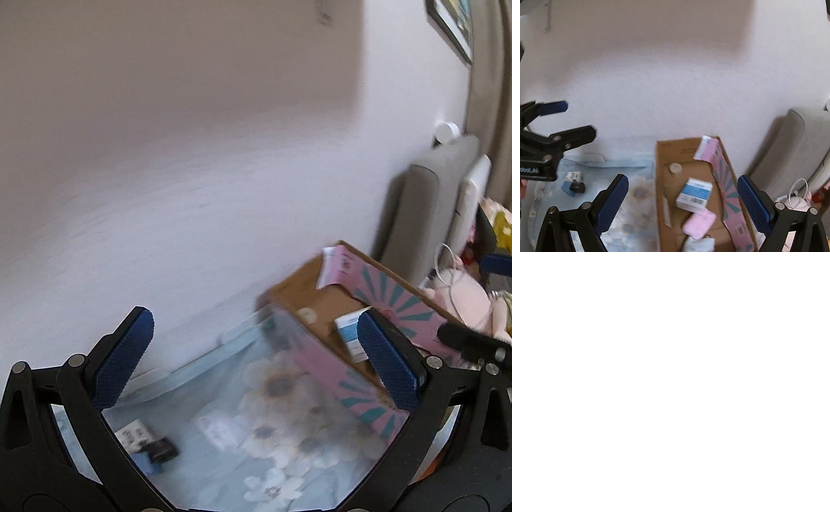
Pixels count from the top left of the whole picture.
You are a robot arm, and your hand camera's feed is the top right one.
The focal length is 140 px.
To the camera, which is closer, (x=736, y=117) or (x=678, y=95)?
(x=678, y=95)

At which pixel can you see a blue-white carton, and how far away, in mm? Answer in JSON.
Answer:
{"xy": [694, 194], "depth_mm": 300}

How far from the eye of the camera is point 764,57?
253 mm

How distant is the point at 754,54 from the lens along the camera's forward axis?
251 mm

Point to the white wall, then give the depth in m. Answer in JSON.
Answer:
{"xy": [681, 73], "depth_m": 0.280}

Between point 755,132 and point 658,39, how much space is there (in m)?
0.38

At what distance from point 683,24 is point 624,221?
46.2 centimetres

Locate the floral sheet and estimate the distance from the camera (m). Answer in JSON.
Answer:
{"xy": [636, 196], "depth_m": 0.339}

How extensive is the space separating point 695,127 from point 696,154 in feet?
0.27

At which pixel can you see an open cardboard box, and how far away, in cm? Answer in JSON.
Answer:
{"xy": [666, 178], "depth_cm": 37.7}

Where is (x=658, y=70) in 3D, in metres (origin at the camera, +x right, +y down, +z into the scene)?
(-0.034, -0.114, 0.274)

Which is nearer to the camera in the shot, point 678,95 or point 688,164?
point 678,95

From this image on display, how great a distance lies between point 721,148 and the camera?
0.35 meters

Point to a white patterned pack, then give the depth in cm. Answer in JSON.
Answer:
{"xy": [698, 249], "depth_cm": 19.2}

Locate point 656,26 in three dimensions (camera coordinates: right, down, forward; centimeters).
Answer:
(-3.6, -19.2, 21.7)

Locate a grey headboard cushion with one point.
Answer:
(801, 151)

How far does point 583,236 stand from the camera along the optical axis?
4.0 centimetres

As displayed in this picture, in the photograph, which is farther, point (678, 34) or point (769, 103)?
point (769, 103)

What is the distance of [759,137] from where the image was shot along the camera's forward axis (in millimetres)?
411

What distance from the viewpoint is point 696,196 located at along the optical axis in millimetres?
294

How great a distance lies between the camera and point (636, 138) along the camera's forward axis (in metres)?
0.38

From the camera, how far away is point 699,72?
0.28 m

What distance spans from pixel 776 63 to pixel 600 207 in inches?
16.27
